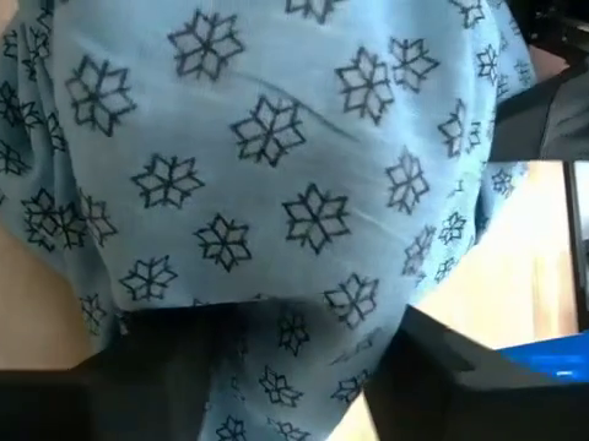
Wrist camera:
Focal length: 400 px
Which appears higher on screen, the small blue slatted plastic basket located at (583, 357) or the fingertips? The fingertips are higher in the photo.
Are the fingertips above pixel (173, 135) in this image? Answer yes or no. No.
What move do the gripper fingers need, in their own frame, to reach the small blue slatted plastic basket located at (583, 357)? Should be 0.154 m right, 0.069 m down and 0.059 m forward.
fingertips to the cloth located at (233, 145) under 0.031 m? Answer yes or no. No
